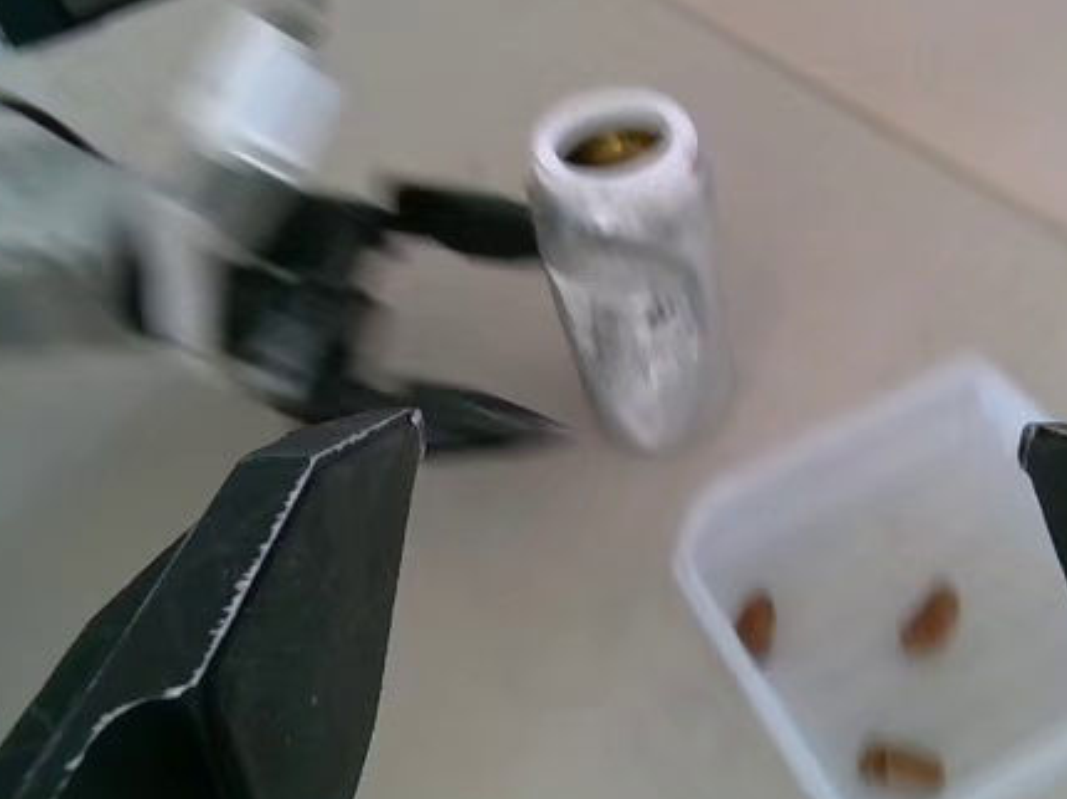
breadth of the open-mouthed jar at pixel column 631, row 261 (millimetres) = 47
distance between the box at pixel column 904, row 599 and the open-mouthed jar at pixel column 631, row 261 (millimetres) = 121
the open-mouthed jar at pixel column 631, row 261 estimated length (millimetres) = 115
